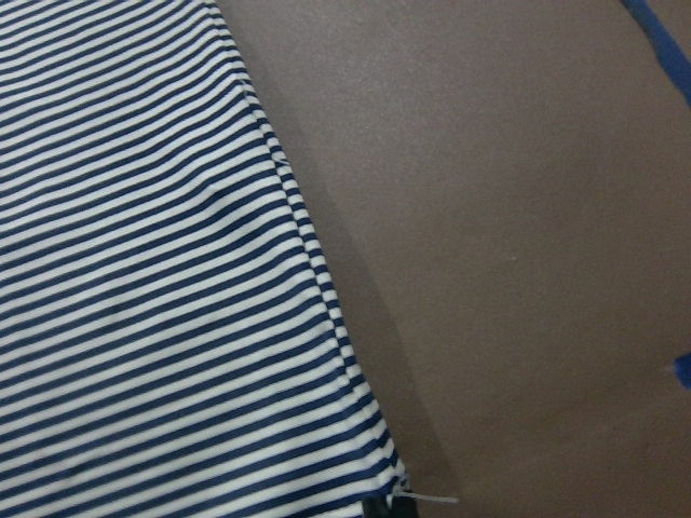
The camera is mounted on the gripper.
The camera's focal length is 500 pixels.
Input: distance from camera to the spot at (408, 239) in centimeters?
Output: The spot at (408, 239) has a depth from the camera of 18.4 centimetres.
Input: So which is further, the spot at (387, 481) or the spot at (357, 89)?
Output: Comparing the spot at (387, 481) with the spot at (357, 89), the object at greater depth is the spot at (357, 89).
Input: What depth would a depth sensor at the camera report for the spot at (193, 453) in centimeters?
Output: The camera sees the spot at (193, 453) at a depth of 17.1 centimetres.
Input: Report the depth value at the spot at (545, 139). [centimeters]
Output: The camera is separated from the spot at (545, 139) by 18.7 centimetres.
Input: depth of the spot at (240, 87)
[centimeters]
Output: Seen from the camera, the spot at (240, 87) lies at a depth of 19.9 centimetres.
